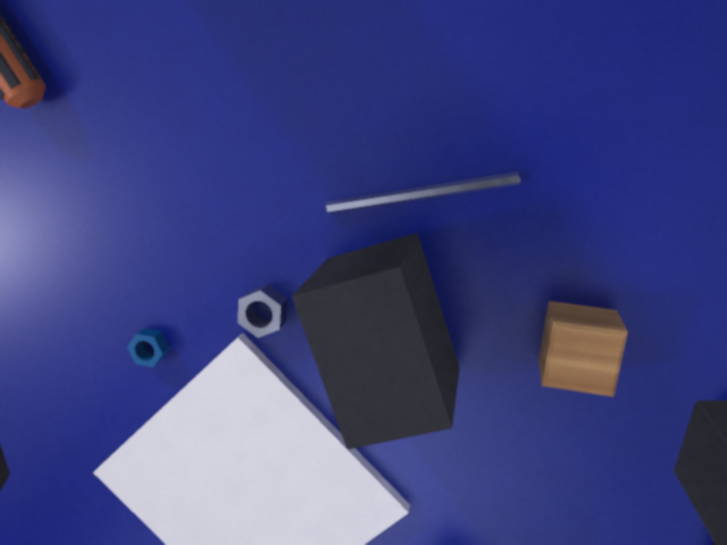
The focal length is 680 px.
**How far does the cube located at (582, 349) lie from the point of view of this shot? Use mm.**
Around 215 millimeters

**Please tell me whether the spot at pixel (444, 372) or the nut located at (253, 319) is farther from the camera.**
The nut located at (253, 319)

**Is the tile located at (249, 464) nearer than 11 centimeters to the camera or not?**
No

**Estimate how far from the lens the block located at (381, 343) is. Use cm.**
Around 20.2 centimeters

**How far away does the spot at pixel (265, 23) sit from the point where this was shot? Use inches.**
Around 9.0 inches

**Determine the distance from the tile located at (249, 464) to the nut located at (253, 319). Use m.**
Around 0.062 meters

